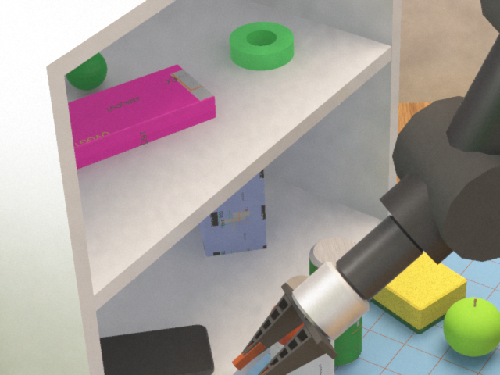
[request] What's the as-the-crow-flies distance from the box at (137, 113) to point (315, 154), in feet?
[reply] 1.1
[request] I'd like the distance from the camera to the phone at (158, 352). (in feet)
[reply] 4.8
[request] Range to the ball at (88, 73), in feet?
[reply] 4.7
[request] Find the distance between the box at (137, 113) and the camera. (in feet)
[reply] 4.5
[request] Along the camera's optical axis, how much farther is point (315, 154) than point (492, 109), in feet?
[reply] 1.6
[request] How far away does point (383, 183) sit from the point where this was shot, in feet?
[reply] 5.3
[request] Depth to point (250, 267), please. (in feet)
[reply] 5.2
